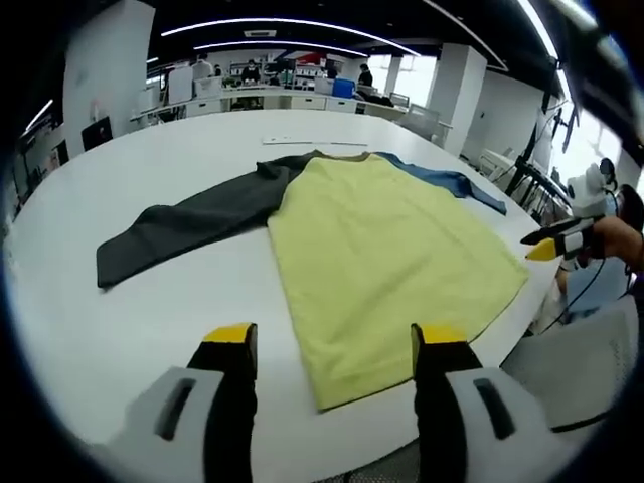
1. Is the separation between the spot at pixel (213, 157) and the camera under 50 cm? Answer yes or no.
yes
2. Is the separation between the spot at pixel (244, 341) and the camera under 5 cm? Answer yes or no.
no
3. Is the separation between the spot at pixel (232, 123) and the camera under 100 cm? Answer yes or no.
yes
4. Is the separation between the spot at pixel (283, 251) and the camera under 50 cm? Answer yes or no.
yes
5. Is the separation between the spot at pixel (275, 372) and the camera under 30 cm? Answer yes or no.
yes
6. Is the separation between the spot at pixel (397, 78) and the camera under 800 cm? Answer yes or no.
yes
